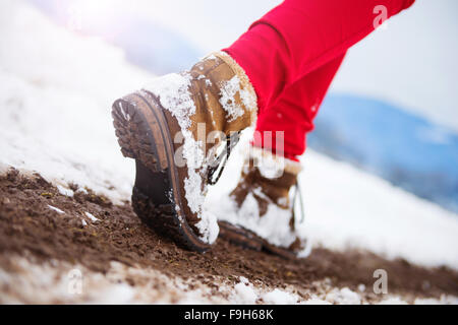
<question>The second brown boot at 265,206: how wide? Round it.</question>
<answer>Probably around 12 cm.</answer>
